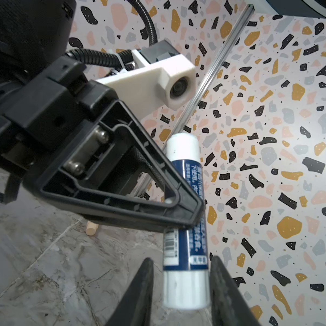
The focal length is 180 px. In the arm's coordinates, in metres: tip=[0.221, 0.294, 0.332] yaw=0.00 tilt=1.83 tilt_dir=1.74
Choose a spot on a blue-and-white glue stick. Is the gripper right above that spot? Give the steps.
Blue-and-white glue stick: pixel (186, 168)
Going straight down, the gripper lands at: (179, 266)
Gap right in the image ≈ -0.020 m (measured parallel to the ground, though from here the point appears right of the landing spot)
Gap up in the image ≈ 0.025 m
Image right, in the arm's axes = (cos(yaw), sin(yaw)) = (cos(0.00), sin(0.00)) = (1.000, 0.000)
Image up, in the arm's axes = (-sin(yaw), cos(yaw)) = (0.000, 1.000)
Move = gap right × image right + gap up × image up = -0.020 × (1.000, 0.000) + 0.025 × (0.000, 1.000) = (-0.020, 0.025) m
Target = tip + move = (0.221, 0.294) + (-0.020, 0.025) = (0.201, 0.319) m
Length of the move = √((-0.020)² + 0.025²) = 0.032 m
Lined up (within 0.02 m)? 0.032 ≥ 0.02, so no
